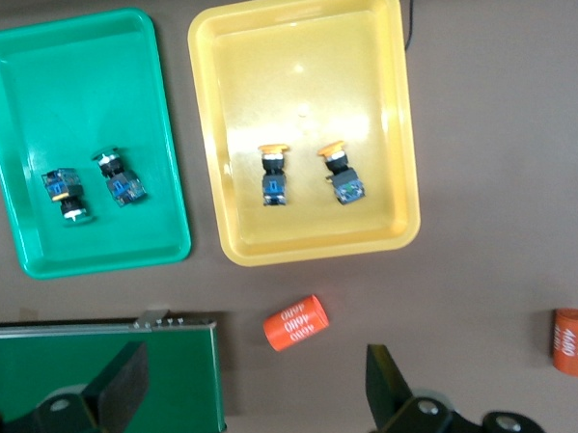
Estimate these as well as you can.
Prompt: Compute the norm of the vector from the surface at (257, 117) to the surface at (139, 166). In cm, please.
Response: about 17.9 centimeters

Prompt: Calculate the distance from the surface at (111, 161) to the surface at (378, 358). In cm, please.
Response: about 45.9 centimeters

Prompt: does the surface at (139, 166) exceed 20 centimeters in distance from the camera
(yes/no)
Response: yes

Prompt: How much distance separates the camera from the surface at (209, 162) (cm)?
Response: about 49.3 centimeters

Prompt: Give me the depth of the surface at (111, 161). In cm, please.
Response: about 48.6 centimeters

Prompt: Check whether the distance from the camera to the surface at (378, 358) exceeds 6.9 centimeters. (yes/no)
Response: yes

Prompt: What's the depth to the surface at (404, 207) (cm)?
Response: about 49.7 centimeters

